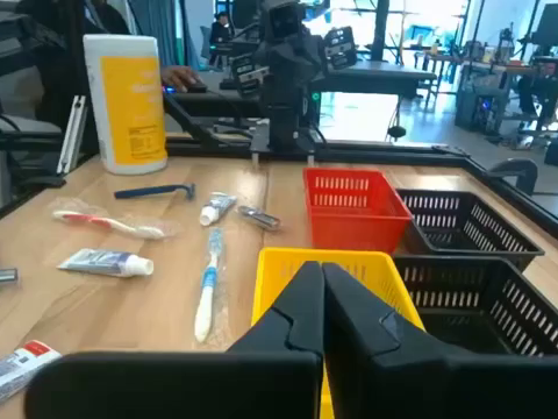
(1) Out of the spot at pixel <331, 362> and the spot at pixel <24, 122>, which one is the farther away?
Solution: That would be the spot at pixel <24, 122>.
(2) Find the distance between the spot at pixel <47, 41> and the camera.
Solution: Its depth is about 73.2 centimetres.
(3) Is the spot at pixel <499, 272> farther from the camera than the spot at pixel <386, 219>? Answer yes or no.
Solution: No.
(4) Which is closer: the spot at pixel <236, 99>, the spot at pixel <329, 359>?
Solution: Pretty sure it's the spot at pixel <329, 359>.
